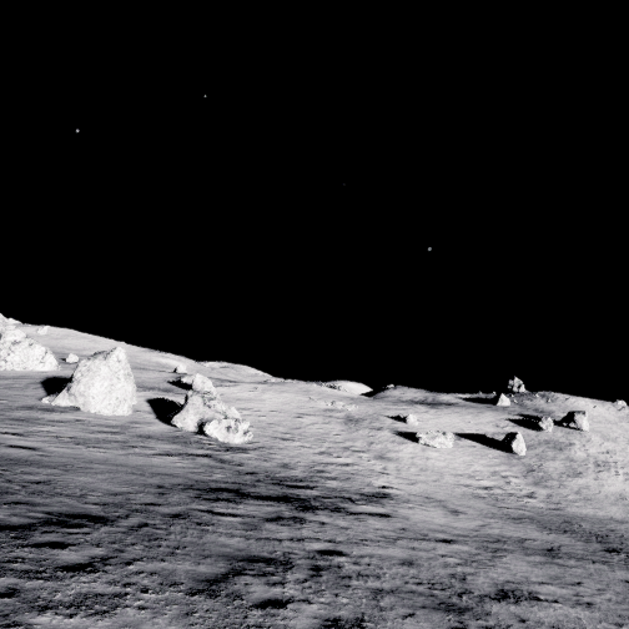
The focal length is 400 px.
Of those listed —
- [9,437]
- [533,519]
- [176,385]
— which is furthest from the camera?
[176,385]

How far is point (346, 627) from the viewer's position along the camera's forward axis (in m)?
6.23

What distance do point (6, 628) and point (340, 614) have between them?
16.0ft

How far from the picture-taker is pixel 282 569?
8031 millimetres

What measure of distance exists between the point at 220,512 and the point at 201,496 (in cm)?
165

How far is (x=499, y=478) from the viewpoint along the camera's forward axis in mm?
33106

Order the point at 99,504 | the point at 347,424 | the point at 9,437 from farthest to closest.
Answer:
the point at 347,424 > the point at 9,437 > the point at 99,504

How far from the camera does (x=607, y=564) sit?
14.7 metres

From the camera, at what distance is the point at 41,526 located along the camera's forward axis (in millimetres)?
7530

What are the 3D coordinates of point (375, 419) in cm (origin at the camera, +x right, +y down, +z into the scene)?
(665, 1222, 4529)

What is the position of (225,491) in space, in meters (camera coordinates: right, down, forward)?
(-3.29, 6.54, 14.11)

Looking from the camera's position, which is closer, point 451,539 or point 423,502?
point 451,539

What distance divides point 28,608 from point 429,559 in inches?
385

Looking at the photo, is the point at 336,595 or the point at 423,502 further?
the point at 423,502

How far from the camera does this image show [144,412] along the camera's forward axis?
94.5 feet

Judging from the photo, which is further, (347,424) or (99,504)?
(347,424)

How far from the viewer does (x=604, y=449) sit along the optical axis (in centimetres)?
4602

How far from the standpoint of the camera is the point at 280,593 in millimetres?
6902

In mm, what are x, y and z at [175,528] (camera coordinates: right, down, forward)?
(-3369, 5213, 9165)

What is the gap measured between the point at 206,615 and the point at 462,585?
6610 mm

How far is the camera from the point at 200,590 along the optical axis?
6.32 meters

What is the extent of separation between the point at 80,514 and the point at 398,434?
114 ft

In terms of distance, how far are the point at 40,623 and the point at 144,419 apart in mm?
23665
